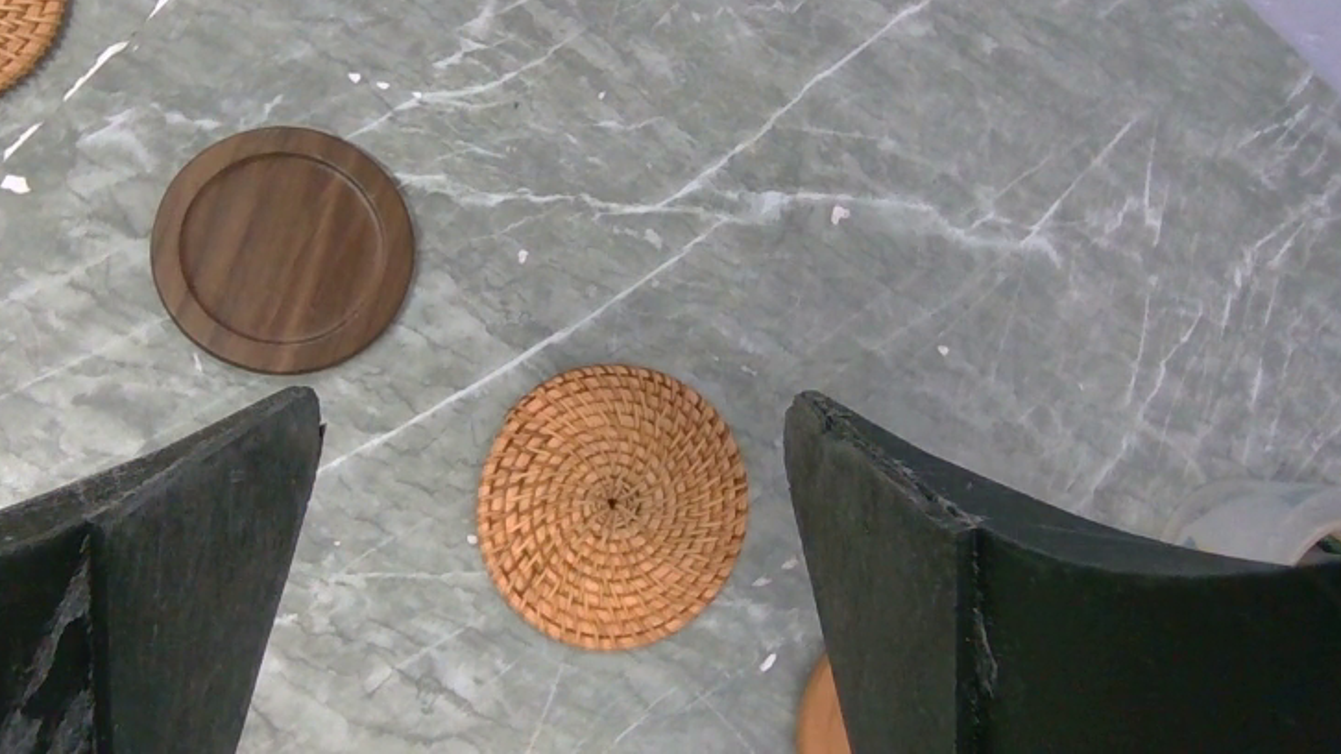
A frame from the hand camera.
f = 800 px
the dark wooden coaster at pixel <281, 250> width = 8.9 centimetres
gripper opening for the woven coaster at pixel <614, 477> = 10.6 centimetres
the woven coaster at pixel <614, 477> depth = 30.7 centimetres
